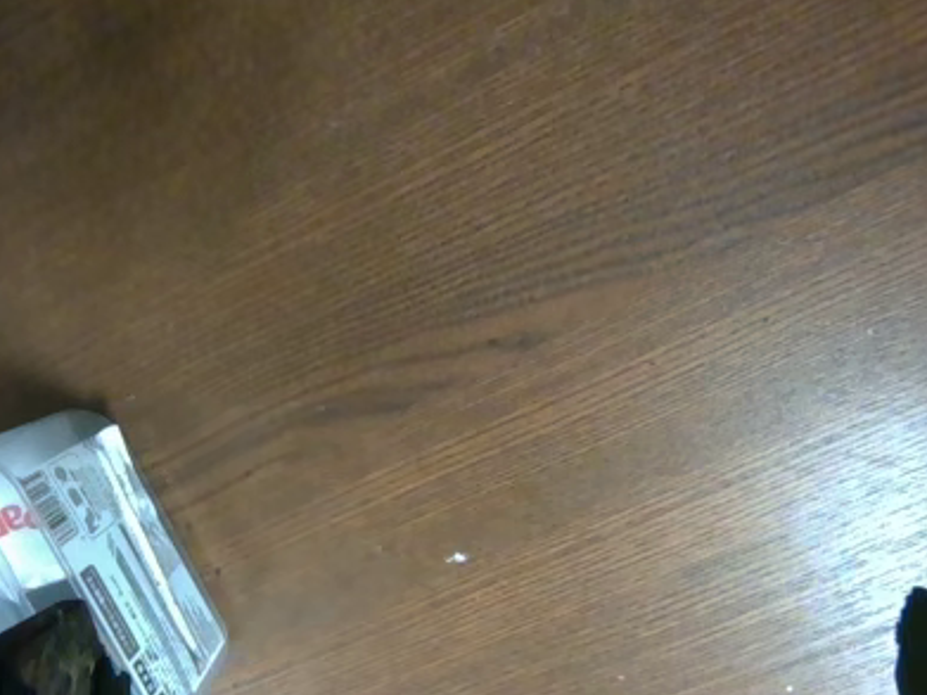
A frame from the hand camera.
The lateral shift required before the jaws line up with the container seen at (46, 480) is 13.2 cm left.
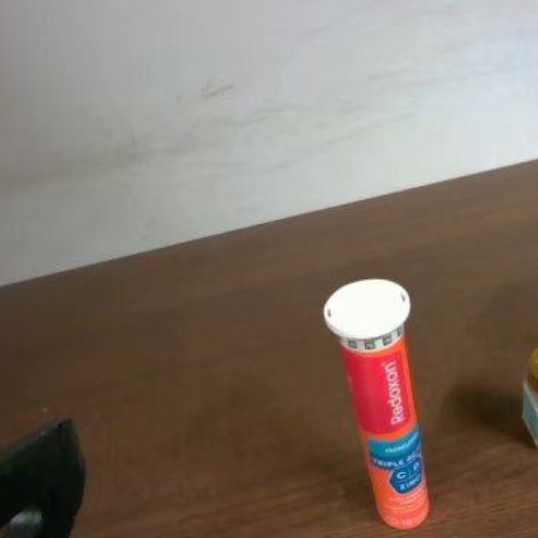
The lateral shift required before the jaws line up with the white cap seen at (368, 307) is 1.8 cm right.
